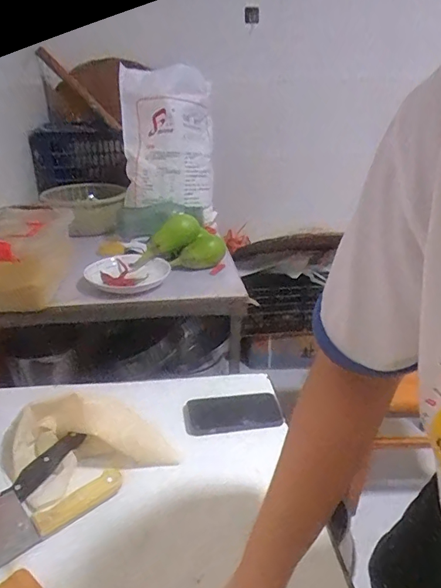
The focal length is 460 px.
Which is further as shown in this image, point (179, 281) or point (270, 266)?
point (270, 266)

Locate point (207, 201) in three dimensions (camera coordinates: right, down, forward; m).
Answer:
(-0.041, -0.297, 1.469)

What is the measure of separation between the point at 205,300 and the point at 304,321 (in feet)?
3.398

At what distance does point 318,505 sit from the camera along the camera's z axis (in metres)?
0.396

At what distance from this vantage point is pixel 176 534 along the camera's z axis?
21.87 inches

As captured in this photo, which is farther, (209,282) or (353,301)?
(209,282)

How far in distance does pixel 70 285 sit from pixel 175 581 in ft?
2.810

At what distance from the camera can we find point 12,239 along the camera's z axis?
0.931 m

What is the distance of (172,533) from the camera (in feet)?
1.825

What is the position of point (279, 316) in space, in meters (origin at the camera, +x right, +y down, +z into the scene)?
(0.249, 0.093, 1.929)

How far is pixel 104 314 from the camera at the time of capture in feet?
3.386

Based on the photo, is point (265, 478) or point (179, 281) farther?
point (179, 281)

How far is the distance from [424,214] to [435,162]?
0.029m

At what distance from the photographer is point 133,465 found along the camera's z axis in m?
0.643

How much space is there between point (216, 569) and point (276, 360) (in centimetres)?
150.8

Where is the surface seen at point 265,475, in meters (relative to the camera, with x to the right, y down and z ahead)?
(0.062, 0.249, 0.626)

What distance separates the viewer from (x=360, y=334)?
351 millimetres

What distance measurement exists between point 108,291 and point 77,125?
119.6cm

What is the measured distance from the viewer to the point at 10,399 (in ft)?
2.583

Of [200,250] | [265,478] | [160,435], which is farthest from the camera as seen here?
[200,250]

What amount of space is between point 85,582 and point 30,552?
0.247 ft

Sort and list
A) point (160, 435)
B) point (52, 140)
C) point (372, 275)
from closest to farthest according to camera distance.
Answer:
point (372, 275) < point (160, 435) < point (52, 140)

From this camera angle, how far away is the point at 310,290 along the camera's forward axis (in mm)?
1928
